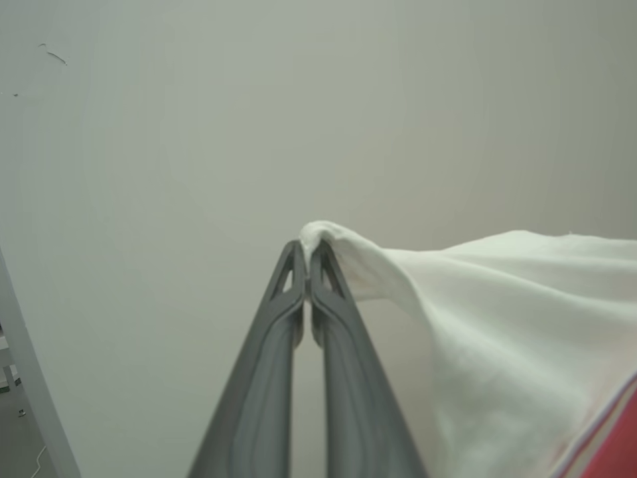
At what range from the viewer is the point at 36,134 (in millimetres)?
312

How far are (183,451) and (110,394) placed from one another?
0.120m

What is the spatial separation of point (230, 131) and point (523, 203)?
355mm

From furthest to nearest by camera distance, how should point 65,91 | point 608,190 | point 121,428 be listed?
point 608,190
point 121,428
point 65,91

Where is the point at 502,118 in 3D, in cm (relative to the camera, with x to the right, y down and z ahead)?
(21.4, -14.1, 38.6)

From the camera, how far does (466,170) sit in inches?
14.94

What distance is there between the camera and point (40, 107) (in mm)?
308

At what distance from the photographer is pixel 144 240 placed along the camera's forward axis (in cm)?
34.9

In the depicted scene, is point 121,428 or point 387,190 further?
point 121,428

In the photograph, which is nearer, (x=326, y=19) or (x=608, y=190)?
(x=326, y=19)

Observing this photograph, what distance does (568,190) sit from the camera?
437mm

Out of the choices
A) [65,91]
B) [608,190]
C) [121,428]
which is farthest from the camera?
[608,190]

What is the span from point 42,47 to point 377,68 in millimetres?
353

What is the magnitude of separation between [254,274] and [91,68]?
0.910ft

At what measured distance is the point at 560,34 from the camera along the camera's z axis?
406 mm

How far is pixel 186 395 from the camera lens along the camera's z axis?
15.20 inches

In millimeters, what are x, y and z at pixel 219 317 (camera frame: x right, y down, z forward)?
(-117, 93, 377)

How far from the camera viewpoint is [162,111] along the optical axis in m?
0.314

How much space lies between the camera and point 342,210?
14.05 inches

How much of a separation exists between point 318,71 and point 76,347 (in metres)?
0.439

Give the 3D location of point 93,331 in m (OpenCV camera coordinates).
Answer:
(-0.278, 0.115, 0.377)

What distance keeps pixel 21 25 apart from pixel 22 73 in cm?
4.9
